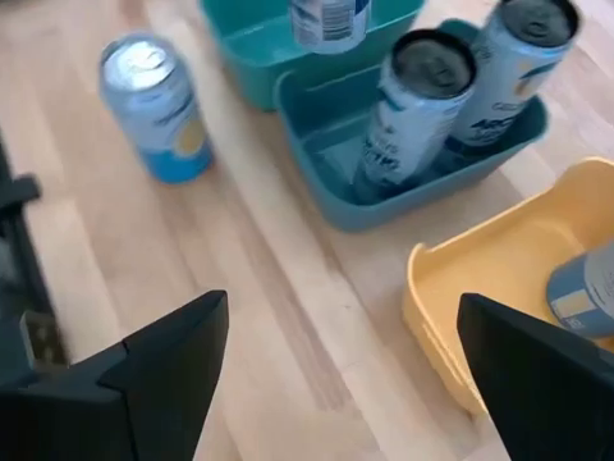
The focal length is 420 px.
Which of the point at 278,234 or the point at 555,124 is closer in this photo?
the point at 278,234

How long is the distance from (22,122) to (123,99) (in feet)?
0.69

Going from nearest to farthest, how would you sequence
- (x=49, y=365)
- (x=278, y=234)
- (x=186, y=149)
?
1. (x=49, y=365)
2. (x=186, y=149)
3. (x=278, y=234)

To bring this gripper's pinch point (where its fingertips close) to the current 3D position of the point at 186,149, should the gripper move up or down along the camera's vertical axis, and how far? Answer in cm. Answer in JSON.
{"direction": "up", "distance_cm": 8.7}

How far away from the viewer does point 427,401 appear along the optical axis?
322 millimetres

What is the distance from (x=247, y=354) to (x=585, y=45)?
50.8cm

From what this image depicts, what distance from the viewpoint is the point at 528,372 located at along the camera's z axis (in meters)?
0.08

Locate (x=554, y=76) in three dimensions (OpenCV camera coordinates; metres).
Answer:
(0.275, -0.171, 0.459)

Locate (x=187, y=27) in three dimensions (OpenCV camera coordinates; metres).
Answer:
(-0.137, -0.232, 0.473)

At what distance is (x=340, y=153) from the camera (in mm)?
408

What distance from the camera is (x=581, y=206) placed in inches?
13.95

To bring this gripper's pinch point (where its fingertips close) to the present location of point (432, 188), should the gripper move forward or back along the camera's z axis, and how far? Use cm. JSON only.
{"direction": "forward", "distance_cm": 21.0}

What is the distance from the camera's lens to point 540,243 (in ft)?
1.22

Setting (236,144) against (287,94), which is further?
(236,144)

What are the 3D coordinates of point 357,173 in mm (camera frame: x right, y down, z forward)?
(44, -50, 364)

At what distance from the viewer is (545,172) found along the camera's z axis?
1.343ft

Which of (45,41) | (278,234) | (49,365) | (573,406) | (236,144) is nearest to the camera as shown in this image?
(573,406)

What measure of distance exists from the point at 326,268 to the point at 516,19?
0.746ft

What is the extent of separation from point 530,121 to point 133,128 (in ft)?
1.05

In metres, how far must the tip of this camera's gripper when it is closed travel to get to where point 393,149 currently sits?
0.20

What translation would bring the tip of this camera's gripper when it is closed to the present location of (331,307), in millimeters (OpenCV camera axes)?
(11, 46, 240)

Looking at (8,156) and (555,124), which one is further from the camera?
(555,124)

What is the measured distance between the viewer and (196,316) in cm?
8.7

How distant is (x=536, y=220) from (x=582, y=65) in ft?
0.73

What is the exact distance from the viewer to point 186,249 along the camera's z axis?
366 millimetres

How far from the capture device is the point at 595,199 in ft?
1.12

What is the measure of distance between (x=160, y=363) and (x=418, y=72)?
0.765ft
